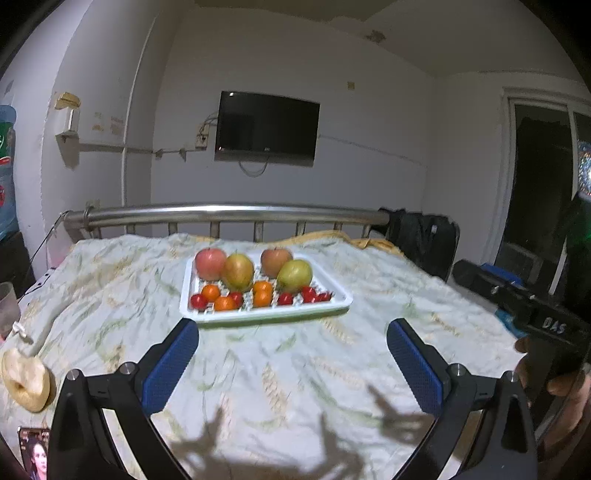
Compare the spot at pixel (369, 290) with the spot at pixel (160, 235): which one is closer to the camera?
the spot at pixel (369, 290)
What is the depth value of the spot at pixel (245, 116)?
approximately 4.5 feet
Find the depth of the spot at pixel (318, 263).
approximately 2.1 feet
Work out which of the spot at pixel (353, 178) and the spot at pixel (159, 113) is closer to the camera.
the spot at pixel (159, 113)
